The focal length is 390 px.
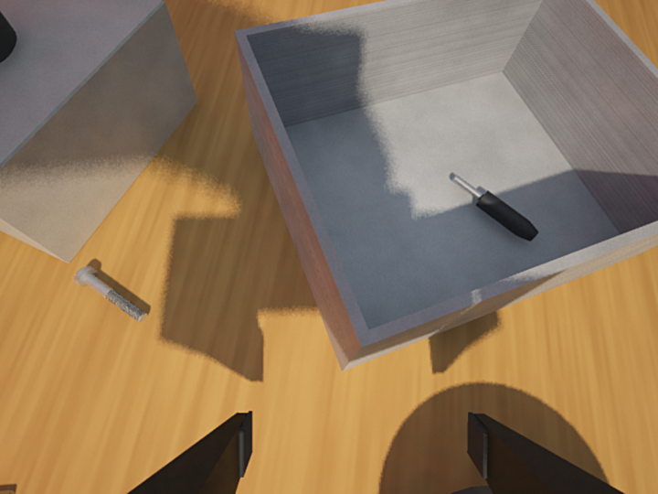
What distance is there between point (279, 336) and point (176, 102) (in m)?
0.138

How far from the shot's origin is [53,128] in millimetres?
150

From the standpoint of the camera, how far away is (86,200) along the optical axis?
0.181 m

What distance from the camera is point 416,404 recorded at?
0.564ft

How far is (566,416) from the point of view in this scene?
6.84 inches

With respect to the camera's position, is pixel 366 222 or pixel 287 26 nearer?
pixel 287 26

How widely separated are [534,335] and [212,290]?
15.5 cm

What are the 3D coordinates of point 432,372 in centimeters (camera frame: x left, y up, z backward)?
(-4.7, -5.7, -17.8)

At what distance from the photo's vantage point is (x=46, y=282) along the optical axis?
184mm

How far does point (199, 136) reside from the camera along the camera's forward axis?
22.2 cm

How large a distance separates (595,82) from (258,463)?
0.238 m

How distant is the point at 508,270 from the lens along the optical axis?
0.197m

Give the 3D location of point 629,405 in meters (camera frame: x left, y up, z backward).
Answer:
(-0.136, -0.072, -0.177)

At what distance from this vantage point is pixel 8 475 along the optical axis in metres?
0.153

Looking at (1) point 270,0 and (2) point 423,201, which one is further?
(1) point 270,0

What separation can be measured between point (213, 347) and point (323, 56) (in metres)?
0.146

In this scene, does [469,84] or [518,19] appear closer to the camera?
[518,19]
